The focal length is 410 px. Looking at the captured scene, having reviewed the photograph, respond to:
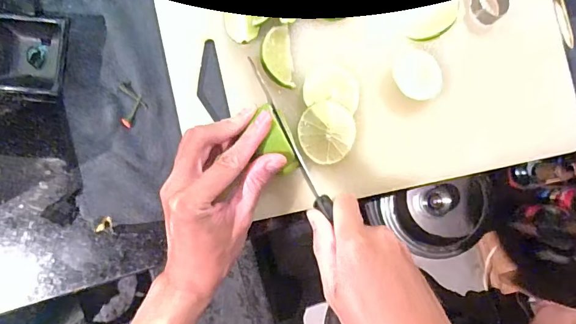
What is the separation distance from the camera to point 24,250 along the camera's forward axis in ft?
1.221

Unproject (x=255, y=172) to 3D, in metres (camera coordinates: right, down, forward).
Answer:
(-0.025, 0.008, 0.316)

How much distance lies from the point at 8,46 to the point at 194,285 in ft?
0.863

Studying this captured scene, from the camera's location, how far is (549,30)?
356 mm

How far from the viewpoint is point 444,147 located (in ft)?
1.216

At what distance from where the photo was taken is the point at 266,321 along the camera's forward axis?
2.352ft

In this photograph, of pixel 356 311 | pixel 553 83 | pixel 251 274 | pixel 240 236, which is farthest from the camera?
pixel 251 274

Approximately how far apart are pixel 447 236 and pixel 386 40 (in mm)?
643

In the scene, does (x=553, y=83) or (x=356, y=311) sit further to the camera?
(x=553, y=83)

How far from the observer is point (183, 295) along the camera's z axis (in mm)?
318

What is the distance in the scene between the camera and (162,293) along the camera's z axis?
1.066ft

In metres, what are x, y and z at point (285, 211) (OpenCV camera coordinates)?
(-0.002, 0.044, 0.360)

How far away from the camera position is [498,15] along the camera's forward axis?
0.350 m

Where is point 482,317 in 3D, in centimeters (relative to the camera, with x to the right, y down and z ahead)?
(45.9, 36.8, 97.3)

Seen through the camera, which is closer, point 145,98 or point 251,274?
point 145,98

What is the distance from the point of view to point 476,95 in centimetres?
36.4

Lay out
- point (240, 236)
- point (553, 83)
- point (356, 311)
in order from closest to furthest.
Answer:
1. point (356, 311)
2. point (240, 236)
3. point (553, 83)

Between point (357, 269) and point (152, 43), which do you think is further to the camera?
point (152, 43)

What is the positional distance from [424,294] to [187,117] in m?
0.238

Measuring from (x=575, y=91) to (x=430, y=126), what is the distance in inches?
4.94

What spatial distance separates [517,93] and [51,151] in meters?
0.420

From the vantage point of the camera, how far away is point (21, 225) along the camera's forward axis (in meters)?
0.370

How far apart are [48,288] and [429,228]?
0.725 meters
